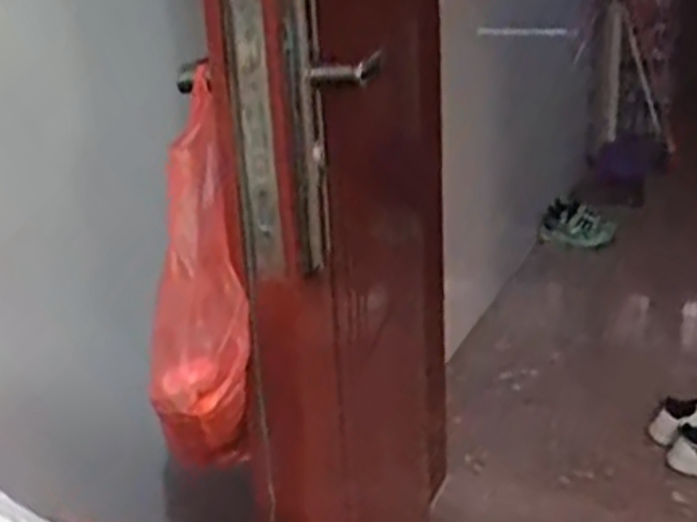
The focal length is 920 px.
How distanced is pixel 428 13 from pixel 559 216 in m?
1.53

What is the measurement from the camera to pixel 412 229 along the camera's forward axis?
143.0cm

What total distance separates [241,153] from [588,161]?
6.546 ft

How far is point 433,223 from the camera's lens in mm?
1471

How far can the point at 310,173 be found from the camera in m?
0.75

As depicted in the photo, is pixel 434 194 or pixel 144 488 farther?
pixel 434 194

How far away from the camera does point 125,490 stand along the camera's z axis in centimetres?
121.1

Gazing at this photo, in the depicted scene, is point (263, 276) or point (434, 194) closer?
point (263, 276)

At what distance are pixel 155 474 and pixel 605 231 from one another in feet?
6.45

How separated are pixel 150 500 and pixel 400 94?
2.161 feet

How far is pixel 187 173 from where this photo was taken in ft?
2.38

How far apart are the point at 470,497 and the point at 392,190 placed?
71.3 cm

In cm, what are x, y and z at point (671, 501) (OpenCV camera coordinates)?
(62.9, 46.9, 177.3)

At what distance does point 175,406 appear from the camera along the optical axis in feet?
2.33

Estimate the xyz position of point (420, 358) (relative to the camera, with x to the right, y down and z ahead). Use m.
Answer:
(0.121, 0.164, 1.541)

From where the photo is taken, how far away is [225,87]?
69.6cm

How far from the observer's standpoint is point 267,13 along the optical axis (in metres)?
0.68

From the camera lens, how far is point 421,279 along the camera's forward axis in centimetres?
144.4

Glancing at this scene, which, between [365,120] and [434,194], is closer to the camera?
[365,120]

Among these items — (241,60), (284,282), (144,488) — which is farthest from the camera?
(144,488)

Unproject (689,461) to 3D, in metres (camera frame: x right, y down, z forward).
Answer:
(0.680, 0.400, 1.817)

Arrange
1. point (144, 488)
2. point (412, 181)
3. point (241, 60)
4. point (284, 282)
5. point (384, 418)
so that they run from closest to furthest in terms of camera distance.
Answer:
point (241, 60), point (284, 282), point (144, 488), point (412, 181), point (384, 418)

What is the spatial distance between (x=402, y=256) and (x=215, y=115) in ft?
2.44
